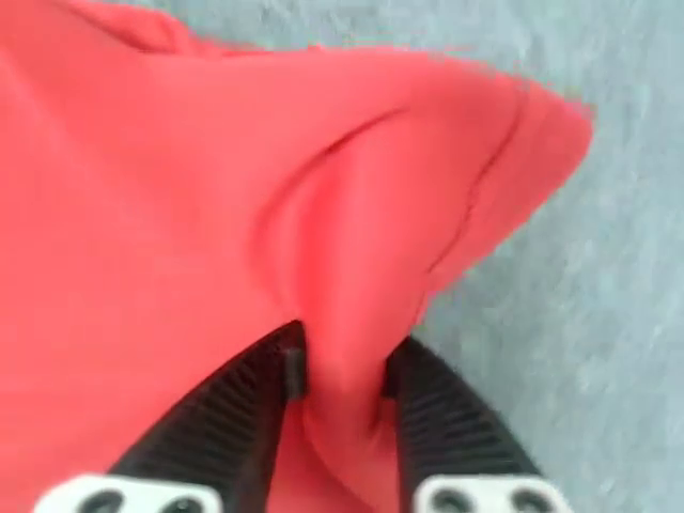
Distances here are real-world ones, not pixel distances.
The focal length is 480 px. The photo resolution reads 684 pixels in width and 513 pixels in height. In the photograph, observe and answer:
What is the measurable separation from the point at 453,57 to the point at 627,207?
4.09 inches

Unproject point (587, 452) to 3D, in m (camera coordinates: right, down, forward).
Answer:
(0.112, 0.093, 0.230)

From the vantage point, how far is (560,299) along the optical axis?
205mm

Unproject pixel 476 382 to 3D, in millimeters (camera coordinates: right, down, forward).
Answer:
(51, 52, 200)

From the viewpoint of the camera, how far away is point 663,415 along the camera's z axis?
9.55 inches

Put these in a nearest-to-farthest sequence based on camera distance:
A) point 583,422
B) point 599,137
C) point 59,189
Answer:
point 59,189 → point 599,137 → point 583,422

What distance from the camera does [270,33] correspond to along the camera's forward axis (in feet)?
0.482

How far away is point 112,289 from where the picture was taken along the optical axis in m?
0.145

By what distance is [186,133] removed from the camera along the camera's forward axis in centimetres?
13.8

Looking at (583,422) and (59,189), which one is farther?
(583,422)

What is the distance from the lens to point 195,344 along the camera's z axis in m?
0.150

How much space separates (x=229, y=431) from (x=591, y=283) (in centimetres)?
17.5

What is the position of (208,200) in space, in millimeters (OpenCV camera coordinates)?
(-42, -17, 142)

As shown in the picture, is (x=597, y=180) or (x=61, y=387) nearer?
(x=61, y=387)

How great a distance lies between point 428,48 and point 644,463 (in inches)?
9.05

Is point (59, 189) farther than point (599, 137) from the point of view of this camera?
No

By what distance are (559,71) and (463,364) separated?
0.120 meters

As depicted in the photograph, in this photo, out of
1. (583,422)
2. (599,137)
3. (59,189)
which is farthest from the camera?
(583,422)

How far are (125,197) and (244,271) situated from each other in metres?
0.040

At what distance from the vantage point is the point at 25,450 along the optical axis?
0.490 feet

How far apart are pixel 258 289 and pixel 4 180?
0.249ft

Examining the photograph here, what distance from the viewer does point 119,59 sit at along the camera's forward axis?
13.1cm

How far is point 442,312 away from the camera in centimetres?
18.8
